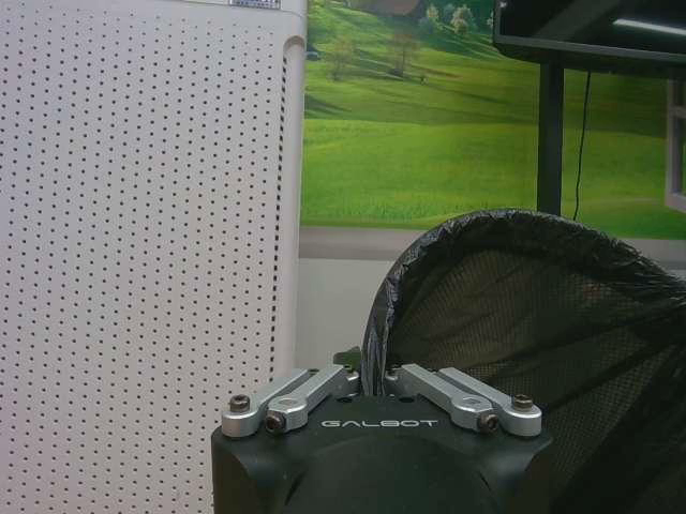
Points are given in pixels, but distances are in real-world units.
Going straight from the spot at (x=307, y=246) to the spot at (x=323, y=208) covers 11.1cm.
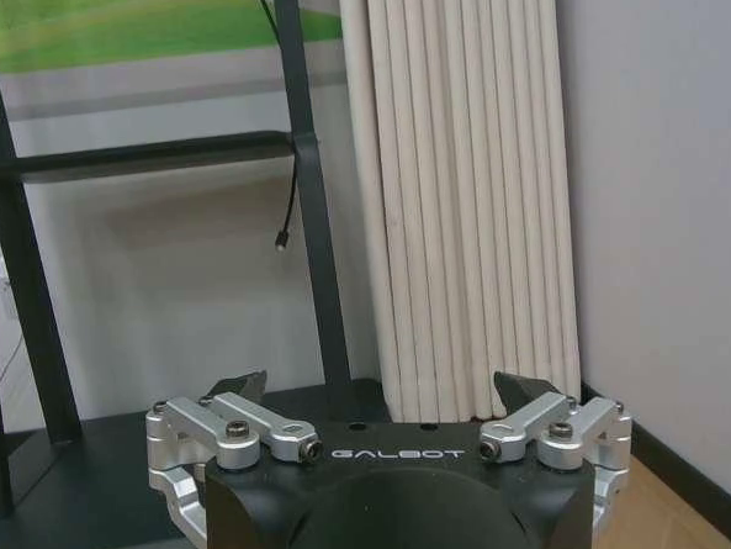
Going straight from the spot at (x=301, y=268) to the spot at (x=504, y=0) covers 61.7cm.
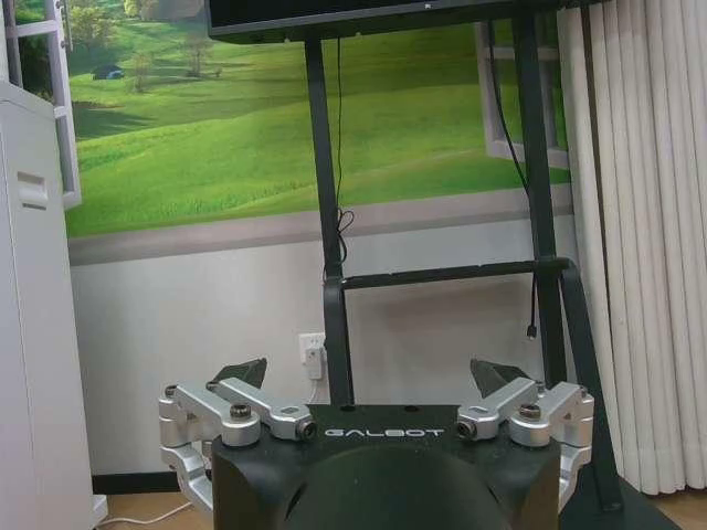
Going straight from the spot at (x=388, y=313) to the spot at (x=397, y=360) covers 13.5cm.
